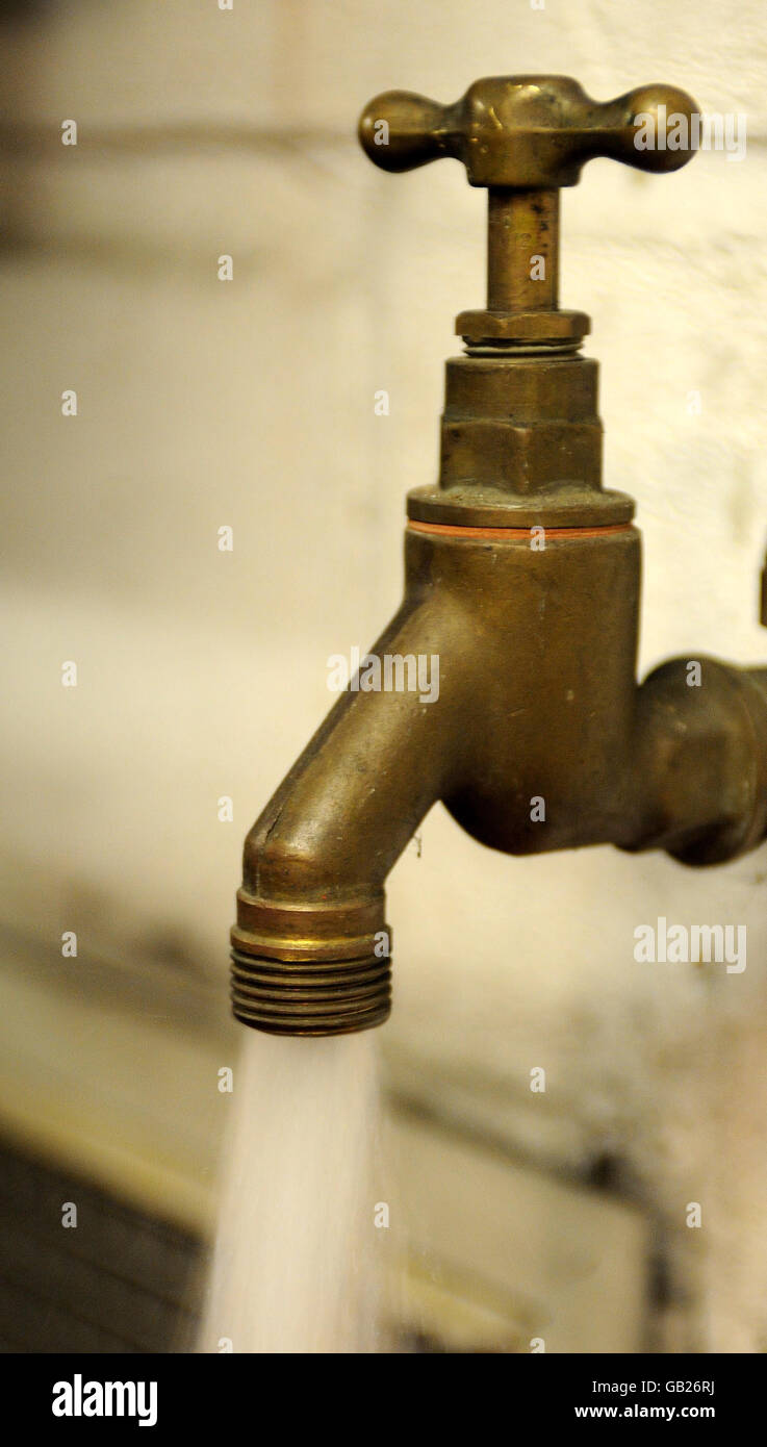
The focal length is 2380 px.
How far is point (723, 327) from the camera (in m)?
0.49
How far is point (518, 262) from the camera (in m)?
0.41
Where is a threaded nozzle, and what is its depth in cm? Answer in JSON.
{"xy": [310, 994], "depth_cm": 38.7}
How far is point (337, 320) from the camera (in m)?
0.58
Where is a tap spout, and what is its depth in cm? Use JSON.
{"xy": [349, 832], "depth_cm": 38.9}
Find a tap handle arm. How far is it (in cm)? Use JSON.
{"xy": [530, 130], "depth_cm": 39.2}
